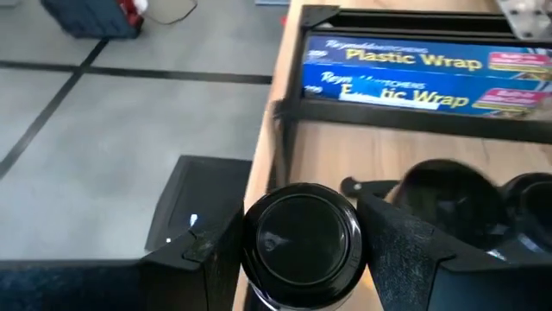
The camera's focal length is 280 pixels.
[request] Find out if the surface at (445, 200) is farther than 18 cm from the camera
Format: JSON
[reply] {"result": false}
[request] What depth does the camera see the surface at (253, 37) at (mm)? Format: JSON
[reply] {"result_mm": 1725}
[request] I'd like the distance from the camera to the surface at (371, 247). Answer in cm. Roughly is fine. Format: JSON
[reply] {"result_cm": 9}
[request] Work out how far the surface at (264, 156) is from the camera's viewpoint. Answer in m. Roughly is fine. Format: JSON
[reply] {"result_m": 0.31}
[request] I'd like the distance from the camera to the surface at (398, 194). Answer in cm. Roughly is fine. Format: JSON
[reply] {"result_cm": 12}
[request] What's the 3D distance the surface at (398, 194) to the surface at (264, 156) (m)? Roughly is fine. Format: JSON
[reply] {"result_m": 0.20}
